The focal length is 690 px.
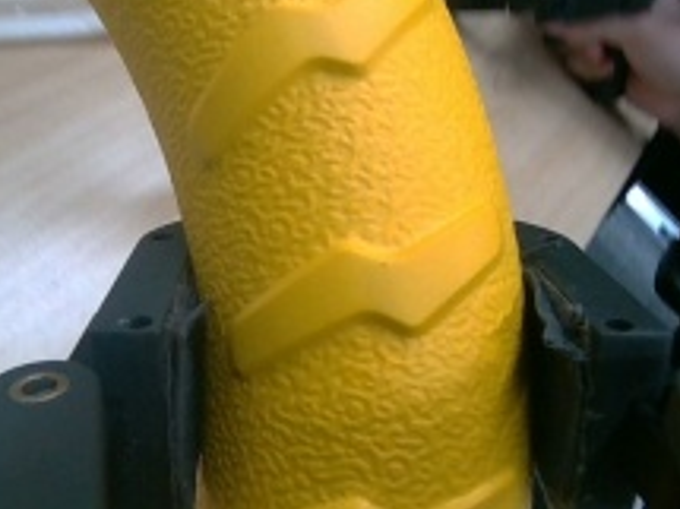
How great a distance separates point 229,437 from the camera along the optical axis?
3.27 inches

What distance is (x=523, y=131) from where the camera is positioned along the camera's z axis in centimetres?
44.8

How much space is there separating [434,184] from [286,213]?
18 millimetres

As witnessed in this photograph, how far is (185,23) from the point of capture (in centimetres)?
7.9

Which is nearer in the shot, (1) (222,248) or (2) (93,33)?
(1) (222,248)

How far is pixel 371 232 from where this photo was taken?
77mm

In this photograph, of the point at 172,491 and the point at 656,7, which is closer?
the point at 172,491

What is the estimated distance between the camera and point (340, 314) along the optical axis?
77 millimetres

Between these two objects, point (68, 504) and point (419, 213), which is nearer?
point (68, 504)

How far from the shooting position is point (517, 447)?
8.6 centimetres

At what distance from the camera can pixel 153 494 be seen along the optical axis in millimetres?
77

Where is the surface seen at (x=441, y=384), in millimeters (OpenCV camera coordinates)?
(12, 15, 79)

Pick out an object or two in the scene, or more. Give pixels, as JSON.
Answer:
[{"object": "ring", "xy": [355, 267]}]

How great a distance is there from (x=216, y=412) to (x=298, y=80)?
4.1 centimetres

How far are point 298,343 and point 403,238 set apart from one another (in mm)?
17

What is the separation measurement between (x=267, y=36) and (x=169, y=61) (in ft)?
0.043

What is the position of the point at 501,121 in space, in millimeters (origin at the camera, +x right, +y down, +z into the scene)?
(100, -83, 438)

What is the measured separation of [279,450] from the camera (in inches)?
3.11
